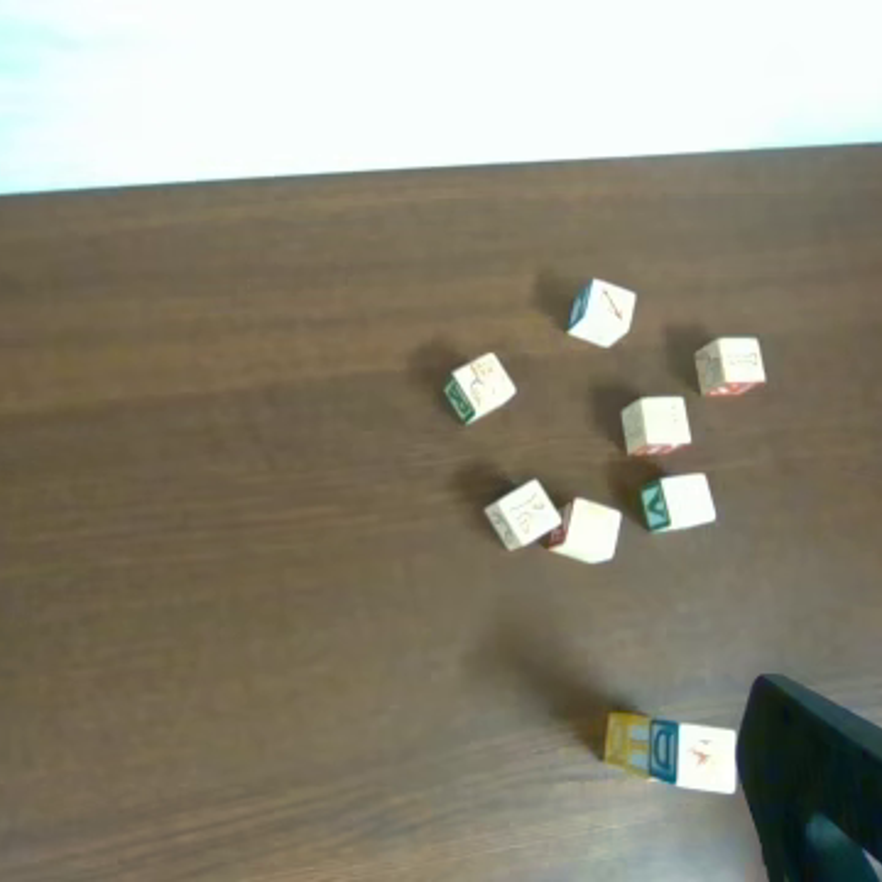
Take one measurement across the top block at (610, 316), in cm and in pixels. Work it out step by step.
Real span ≈ 3.9 cm
Opposite edges: (574, 303), (631, 324)
Span in the image = sqrt((631 - 574)^2 + (324 - 303)^2) = 61 px
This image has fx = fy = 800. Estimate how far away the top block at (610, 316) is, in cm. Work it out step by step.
Depth = focal length * real span / span in the image = 800 * 3.9 / 61 = 51.1 cm
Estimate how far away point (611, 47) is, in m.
0.47
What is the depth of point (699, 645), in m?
0.50
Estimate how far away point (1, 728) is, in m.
0.43
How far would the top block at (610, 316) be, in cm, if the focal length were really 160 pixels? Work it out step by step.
Depth = focal length * real span / span in the image = 160 * 3.9 / 61 = 10.2 cm
